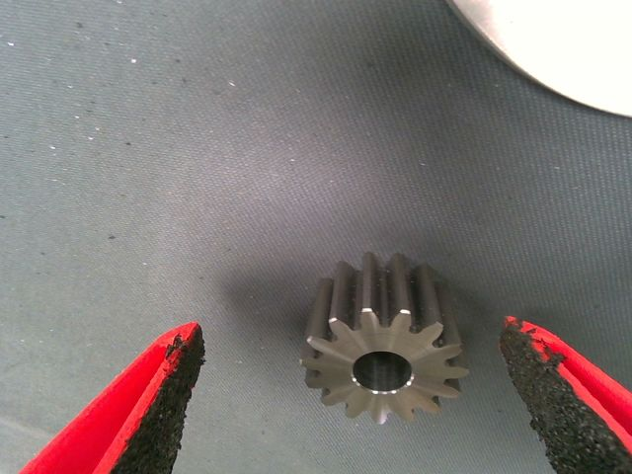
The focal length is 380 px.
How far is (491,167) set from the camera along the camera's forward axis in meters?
0.091

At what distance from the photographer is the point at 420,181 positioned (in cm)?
9.4

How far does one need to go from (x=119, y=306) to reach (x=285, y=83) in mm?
92

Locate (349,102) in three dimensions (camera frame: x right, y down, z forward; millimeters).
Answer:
(6, -30, 87)

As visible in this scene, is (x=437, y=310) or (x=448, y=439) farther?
(x=448, y=439)

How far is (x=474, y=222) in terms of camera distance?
0.098 metres

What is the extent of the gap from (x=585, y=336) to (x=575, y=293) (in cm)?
1.7

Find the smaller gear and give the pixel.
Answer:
[385,352]

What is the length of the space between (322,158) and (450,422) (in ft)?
0.357

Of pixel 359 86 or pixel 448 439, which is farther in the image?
pixel 448 439

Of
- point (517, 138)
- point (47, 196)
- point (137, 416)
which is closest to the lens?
point (137, 416)

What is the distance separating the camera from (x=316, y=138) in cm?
9.2

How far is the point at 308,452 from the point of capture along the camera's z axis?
156mm

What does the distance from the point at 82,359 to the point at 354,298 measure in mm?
111

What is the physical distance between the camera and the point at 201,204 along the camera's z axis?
0.341ft

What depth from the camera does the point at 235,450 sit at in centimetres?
16.1

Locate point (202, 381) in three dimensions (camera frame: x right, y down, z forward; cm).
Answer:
(-4.4, 5.6, 14.0)

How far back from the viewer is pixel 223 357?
13.3 centimetres
